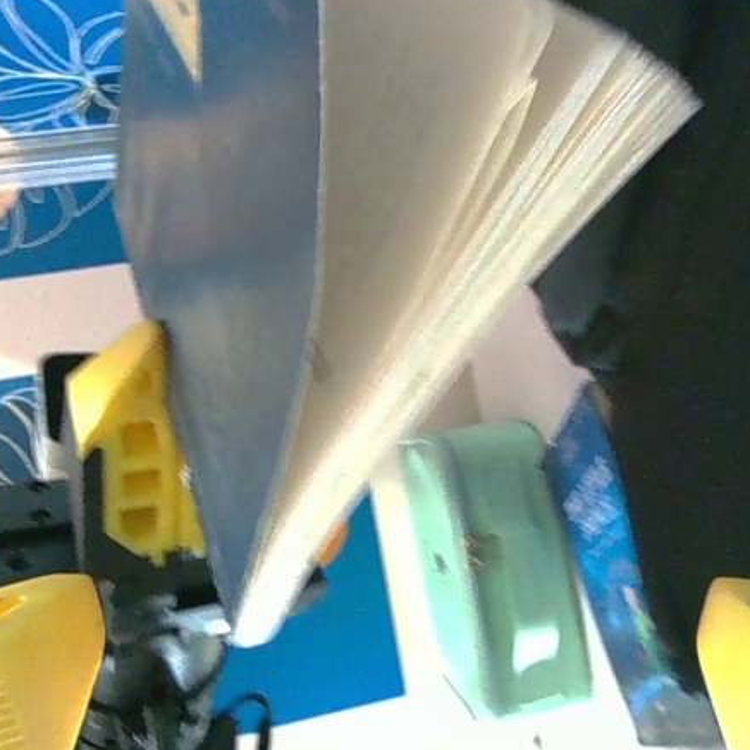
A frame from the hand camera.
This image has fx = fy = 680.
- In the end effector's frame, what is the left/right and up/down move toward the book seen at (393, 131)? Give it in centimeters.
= left 0.2 / up 5.9
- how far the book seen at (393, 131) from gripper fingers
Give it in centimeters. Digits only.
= 6.7
